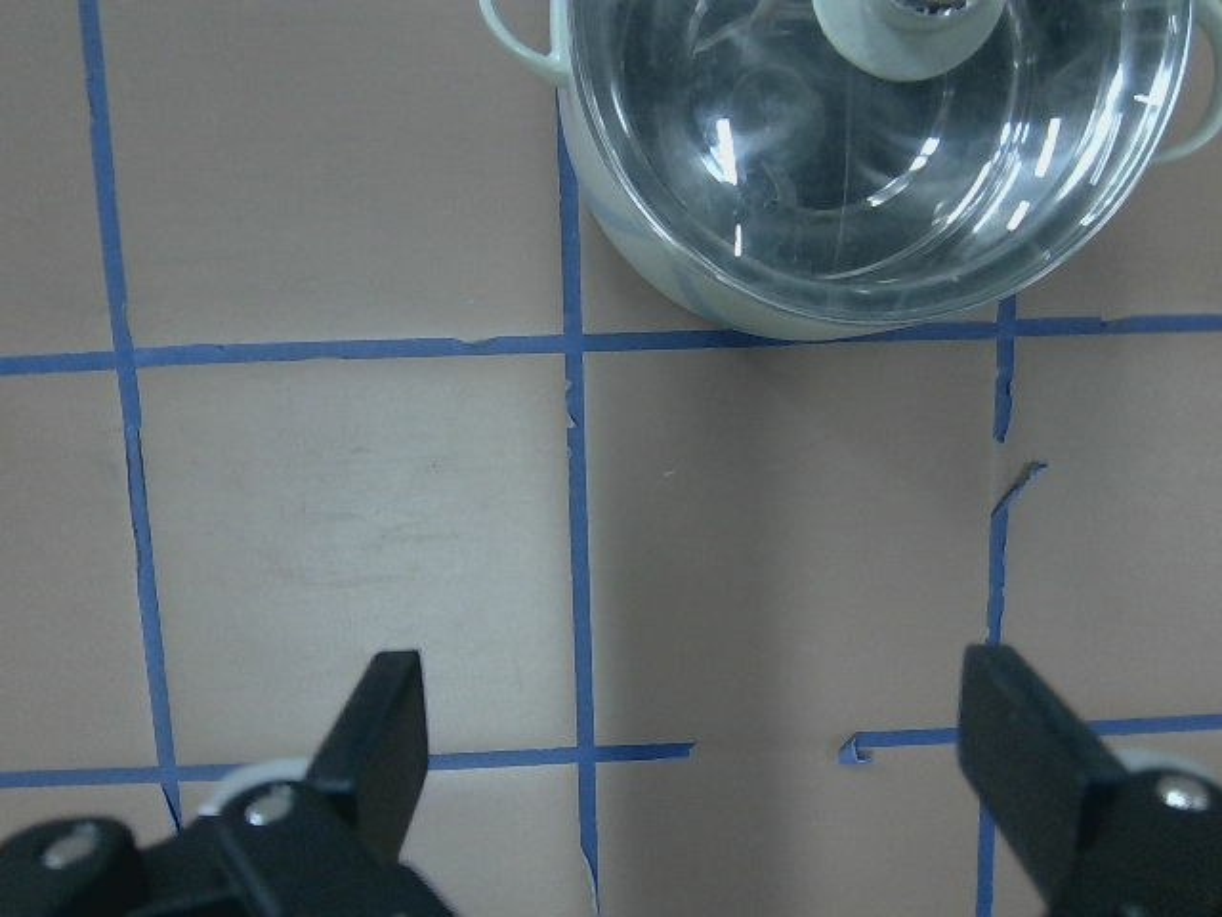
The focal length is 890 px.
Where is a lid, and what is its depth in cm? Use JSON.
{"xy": [837, 191], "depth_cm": 41.4}
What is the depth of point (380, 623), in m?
0.49
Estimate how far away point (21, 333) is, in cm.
46.8
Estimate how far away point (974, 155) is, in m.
0.40
